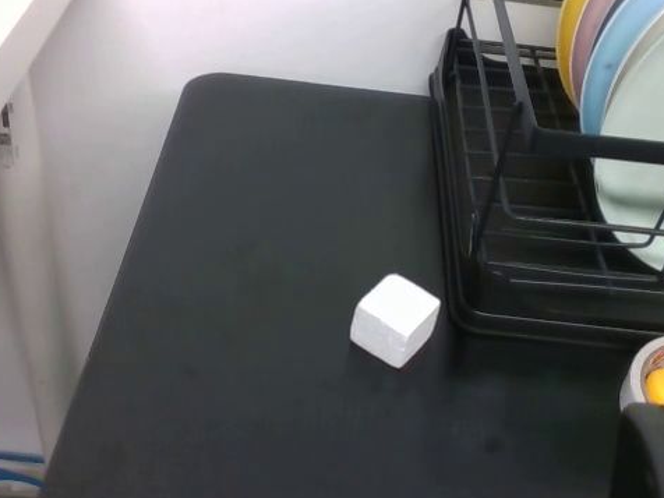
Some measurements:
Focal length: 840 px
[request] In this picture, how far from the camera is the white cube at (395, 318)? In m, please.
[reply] about 0.451 m
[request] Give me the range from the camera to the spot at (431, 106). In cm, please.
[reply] about 69.5 cm
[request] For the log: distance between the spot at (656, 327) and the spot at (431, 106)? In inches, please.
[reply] about 11.3 in
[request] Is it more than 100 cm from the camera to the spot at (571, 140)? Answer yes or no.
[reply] no
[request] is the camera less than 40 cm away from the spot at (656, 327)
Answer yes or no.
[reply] no
